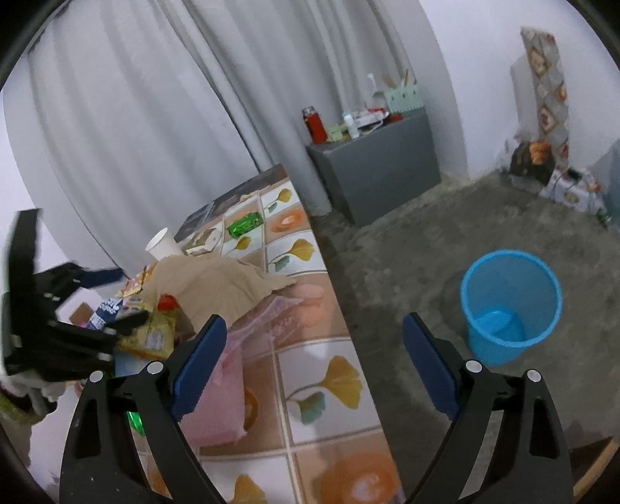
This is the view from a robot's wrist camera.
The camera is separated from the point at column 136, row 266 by one hundred twenty-two centimetres.
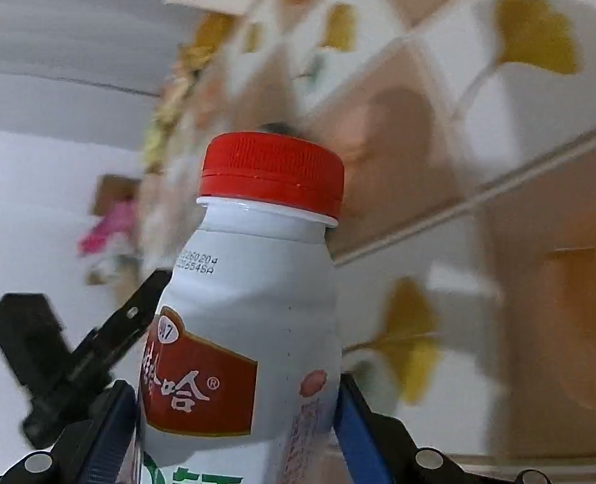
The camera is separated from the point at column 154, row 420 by eight centimetres.
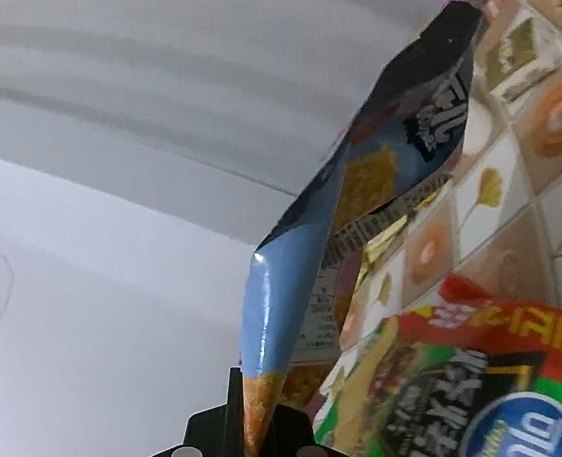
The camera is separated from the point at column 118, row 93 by one hundred thirty-one centimetres.
